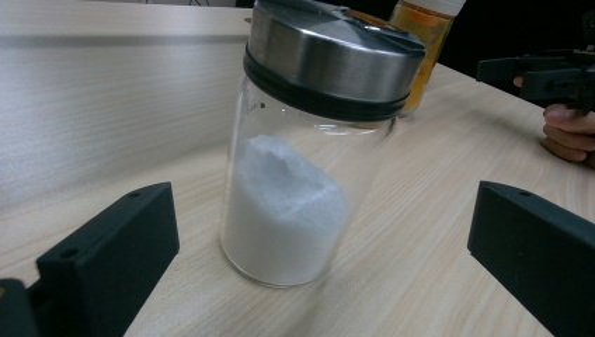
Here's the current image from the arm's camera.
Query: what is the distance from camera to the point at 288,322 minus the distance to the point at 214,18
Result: -16.1 inches
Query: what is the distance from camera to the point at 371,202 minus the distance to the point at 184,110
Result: -1.6 inches
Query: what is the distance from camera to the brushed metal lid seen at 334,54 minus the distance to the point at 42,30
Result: -10.3 inches
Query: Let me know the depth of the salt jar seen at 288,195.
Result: 5.3 inches
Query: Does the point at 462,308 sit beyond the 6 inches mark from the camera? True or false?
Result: true
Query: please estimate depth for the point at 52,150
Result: 8.4 inches
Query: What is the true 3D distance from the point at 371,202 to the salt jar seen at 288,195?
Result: 5.5 inches
